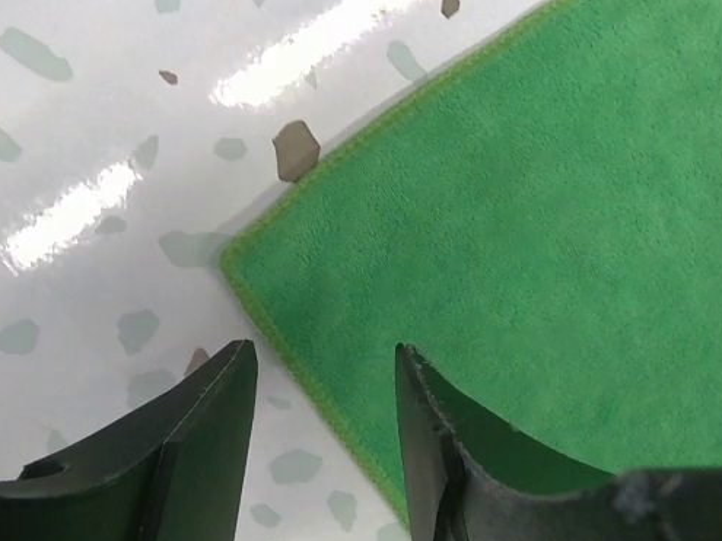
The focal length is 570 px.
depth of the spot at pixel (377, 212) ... 0.181 m
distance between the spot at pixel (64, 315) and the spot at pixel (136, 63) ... 0.076 m
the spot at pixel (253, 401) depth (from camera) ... 0.141 m
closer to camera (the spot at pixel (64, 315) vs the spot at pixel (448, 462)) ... the spot at pixel (448, 462)
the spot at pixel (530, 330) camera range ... 0.204 m
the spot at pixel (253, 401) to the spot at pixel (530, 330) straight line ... 0.108 m
